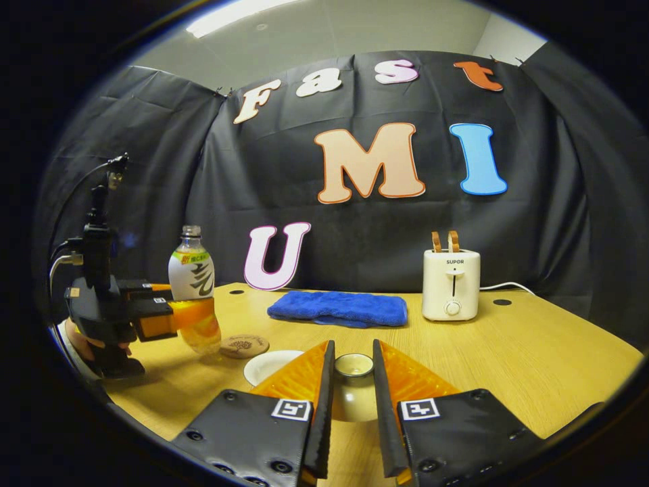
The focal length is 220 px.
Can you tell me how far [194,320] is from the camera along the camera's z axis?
248 mm

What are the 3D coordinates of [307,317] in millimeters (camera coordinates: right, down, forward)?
(-46, 200, 490)

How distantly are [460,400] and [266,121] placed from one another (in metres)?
1.201

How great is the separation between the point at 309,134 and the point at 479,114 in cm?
70.1

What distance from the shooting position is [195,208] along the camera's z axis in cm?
94.7

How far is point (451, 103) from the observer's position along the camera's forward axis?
0.562m

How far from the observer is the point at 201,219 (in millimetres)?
958

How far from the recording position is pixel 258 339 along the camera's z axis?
0.392 meters

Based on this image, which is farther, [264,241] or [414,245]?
[264,241]

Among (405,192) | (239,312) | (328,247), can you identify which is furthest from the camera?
(328,247)

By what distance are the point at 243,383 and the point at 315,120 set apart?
0.997 meters

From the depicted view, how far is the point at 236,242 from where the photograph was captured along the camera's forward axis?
979 mm

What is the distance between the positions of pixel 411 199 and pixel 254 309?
64.5cm

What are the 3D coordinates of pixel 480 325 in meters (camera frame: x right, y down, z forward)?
(0.341, 0.211, 0.356)

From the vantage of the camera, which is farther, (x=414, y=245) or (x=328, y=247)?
(x=328, y=247)

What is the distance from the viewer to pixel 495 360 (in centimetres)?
21.4

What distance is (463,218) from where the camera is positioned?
0.617 m

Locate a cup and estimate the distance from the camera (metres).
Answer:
[353,385], 0.106 metres
